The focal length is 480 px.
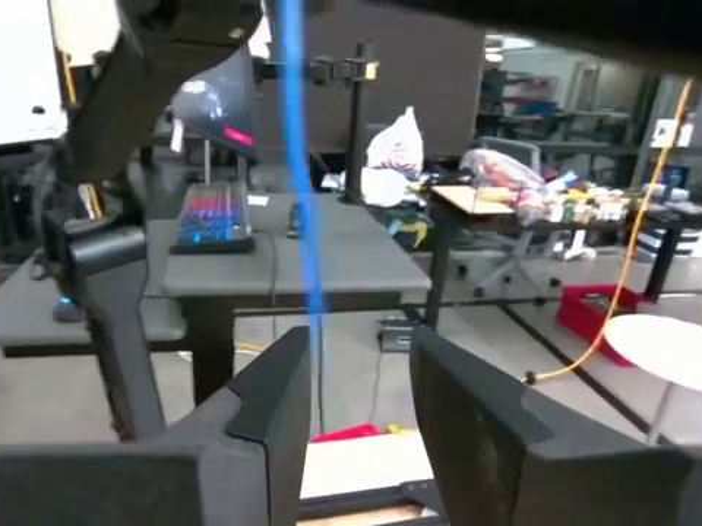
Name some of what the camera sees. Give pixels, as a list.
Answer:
- blue cord (297, 161)

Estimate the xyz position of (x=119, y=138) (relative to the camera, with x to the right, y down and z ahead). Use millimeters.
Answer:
(-172, -93, 338)

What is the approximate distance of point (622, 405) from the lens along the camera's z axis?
2.184 m

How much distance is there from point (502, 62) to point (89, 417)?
3.465 meters

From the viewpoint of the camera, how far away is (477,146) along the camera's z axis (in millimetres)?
3040

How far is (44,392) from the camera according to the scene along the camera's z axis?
1.891 meters

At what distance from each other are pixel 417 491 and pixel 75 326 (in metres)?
0.587

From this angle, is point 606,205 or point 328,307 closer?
point 328,307

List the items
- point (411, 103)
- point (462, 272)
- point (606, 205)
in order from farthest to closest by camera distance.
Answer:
point (462, 272) > point (411, 103) > point (606, 205)

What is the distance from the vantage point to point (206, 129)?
93.9cm

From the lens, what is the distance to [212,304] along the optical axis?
0.761 m

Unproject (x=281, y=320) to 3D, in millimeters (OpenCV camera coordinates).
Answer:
(-395, 325, 2644)

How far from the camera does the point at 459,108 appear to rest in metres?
3.257

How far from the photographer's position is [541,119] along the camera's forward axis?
3757 mm

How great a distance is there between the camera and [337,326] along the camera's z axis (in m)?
2.640

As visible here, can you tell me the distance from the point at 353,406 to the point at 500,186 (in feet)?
3.881

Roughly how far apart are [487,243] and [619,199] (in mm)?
1397

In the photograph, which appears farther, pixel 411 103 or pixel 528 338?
pixel 411 103
